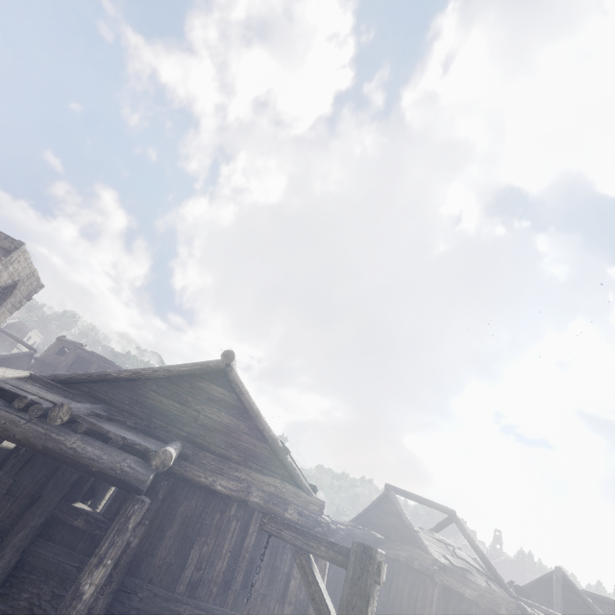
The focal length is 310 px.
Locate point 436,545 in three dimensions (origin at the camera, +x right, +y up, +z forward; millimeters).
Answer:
(6751, -12423, 16062)

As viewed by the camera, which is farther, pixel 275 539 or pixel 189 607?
pixel 275 539

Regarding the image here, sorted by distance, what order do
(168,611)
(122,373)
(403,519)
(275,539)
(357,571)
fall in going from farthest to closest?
(403,519) > (122,373) > (275,539) > (168,611) > (357,571)

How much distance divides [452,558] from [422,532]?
1626 millimetres

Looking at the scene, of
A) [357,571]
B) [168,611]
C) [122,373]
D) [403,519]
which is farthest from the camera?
[403,519]

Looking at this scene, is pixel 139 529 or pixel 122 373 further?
pixel 122 373

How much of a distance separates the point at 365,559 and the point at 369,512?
819 inches

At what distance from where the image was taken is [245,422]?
30.7ft

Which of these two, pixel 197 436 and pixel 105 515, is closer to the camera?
pixel 105 515

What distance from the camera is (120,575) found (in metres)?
6.77

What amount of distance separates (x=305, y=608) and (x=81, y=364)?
3466cm

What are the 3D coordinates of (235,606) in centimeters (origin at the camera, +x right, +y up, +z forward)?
(-170, -711, 730)

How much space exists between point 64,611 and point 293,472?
542 cm

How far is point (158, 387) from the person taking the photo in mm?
9086

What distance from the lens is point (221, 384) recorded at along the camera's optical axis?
9.56 meters

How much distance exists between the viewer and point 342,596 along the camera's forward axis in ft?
10.1

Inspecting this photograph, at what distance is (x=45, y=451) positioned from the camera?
5.96 m

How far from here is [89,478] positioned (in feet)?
24.9

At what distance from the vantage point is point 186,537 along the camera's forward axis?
7.66 metres

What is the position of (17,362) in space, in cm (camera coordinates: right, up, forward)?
(-3009, -574, 3194)

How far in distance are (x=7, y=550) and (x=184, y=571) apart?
3.64 metres

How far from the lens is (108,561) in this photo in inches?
215

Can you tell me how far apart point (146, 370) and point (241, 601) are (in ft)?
20.7
